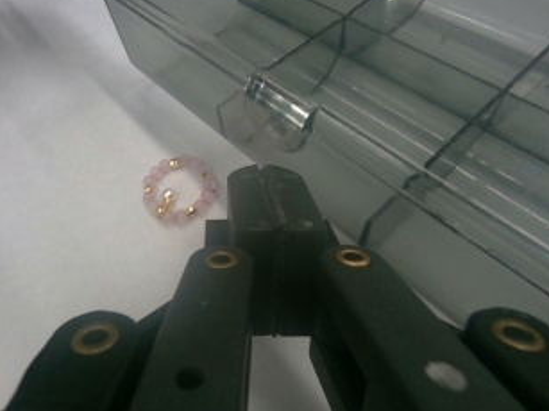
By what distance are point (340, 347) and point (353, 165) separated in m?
0.04

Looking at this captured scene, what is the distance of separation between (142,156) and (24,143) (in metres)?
0.05

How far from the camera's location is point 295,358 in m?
0.10

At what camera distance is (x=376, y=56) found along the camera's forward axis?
16.6 centimetres

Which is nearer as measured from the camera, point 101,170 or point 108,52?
point 101,170

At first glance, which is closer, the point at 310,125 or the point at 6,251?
the point at 310,125

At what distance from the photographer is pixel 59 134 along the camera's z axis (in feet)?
0.49

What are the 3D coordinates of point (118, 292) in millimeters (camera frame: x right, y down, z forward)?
(-48, 27, 115)

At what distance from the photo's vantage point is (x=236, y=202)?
0.09m

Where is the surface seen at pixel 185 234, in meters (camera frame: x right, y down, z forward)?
(-0.029, 0.010, 0.125)

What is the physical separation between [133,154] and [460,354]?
12.6cm

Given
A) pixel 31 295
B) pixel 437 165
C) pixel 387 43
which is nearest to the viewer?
pixel 31 295

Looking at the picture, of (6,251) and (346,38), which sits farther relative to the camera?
(346,38)

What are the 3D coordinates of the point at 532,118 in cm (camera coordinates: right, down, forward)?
(9.1, -3.1, 14.7)

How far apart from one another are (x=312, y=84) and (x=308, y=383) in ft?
0.36

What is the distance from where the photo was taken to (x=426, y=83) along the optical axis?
15.7 centimetres

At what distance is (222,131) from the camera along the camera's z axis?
0.13 metres

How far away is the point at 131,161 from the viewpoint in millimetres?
142

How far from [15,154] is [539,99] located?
201mm

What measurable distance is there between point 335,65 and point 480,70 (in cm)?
5.6

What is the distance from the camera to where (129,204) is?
0.433ft

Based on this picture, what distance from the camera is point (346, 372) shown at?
6.7 centimetres

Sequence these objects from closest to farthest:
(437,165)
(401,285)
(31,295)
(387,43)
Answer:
1. (401,285)
2. (31,295)
3. (437,165)
4. (387,43)
